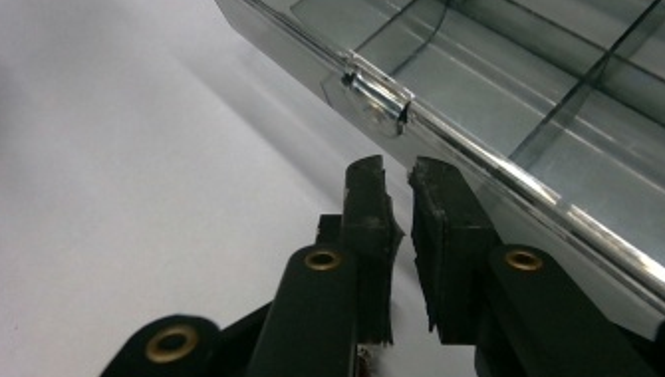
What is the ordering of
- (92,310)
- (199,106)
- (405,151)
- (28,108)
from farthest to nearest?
(28,108)
(199,106)
(92,310)
(405,151)

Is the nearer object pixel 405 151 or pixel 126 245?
pixel 405 151

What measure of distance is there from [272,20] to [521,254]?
94 millimetres

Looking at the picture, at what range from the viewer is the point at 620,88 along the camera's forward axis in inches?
4.88

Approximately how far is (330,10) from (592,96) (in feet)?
0.349

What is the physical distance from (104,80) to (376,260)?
0.554ft

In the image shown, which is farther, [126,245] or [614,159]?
[126,245]

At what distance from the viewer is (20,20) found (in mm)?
222

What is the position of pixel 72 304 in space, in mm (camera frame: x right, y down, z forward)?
(-86, 38, 150)

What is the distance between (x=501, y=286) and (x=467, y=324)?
0.016 meters

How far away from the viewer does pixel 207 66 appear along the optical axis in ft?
0.598

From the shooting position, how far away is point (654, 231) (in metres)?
0.117

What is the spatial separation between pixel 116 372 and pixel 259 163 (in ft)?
0.353

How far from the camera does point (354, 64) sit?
4.22 inches

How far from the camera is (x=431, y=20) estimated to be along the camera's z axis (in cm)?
15.4

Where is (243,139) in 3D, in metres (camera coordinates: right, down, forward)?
(-0.033, -0.018, 0.163)

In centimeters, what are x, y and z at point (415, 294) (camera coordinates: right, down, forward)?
(2.5, 3.1, 12.6)

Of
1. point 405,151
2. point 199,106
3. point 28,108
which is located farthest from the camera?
point 28,108

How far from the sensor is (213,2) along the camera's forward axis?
0.650 feet

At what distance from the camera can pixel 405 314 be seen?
0.125 metres

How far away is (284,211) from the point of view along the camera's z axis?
14.7cm

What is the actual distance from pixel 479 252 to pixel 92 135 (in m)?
0.166

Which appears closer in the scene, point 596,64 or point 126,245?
point 596,64
